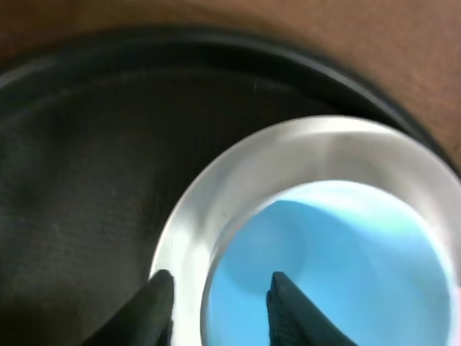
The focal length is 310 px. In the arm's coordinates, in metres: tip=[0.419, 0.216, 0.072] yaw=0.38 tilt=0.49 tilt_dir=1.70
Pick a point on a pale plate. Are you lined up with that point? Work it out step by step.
Pale plate: at (187, 216)
Going straight down, the gripper lands at: (204, 252)
Offset right in the image ≈ -0.008 m
Offset up in the image ≈ 0.016 m
Image right, in the arm's axes = (cos(yaw), sin(yaw)) = (cos(0.38), sin(0.38)) = (0.929, 0.371)
Image up, in the arm's axes = (-sin(yaw), cos(yaw)) = (-0.371, 0.929)
Move = offset right × image right + offset up × image up = -0.008 × (0.929, 0.371) + 0.016 × (-0.371, 0.929) = (-0.013, 0.012) m
Target = tip + move = (0.419, 0.216) + (-0.013, 0.012) = (0.406, 0.228) m
Length of the move = √((-0.013)² + 0.012²) = 0.018 m
Lined up (within 0.02 m)? 0.018 < 0.02, so yes
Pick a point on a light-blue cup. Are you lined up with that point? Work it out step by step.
Light-blue cup: at (335, 259)
Going straight down, the gripper lands at: (204, 252)
Offset right in the image ≈ 0.072 m
Offset up in the image ≈ -0.008 m
Image right, in the arm's axes = (cos(yaw), sin(yaw)) = (cos(0.38), sin(0.38)) = (0.929, 0.371)
Image up, in the arm's axes = (-sin(yaw), cos(yaw)) = (-0.371, 0.929)
Move = offset right × image right + offset up × image up = 0.072 × (0.929, 0.371) + (-0.008) × (-0.371, 0.929) = (0.070, 0.019) m
Target = tip + move = (0.419, 0.216) + (0.070, 0.019) = (0.489, 0.235) m
Length of the move = √(0.070² + 0.019²) = 0.073 m
Lined up (within 0.02 m)? 0.073 ≥ 0.02, so no
